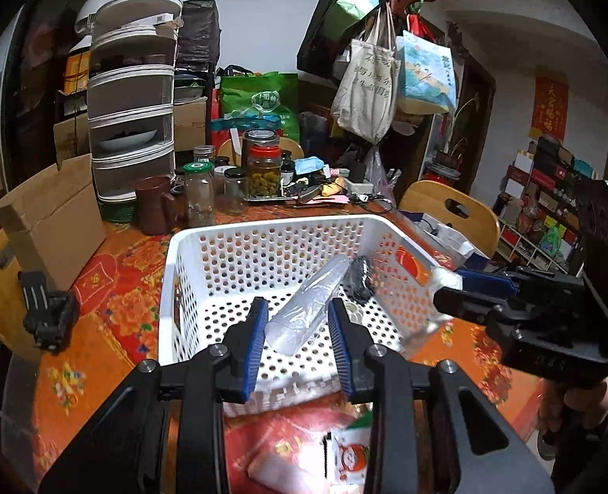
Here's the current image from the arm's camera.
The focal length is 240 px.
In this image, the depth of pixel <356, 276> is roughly 0.359 metres.
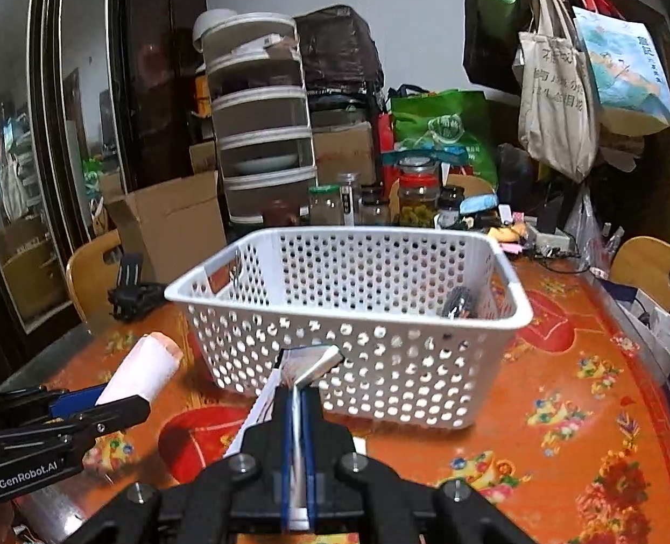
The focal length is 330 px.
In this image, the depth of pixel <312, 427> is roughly 0.094 metres.
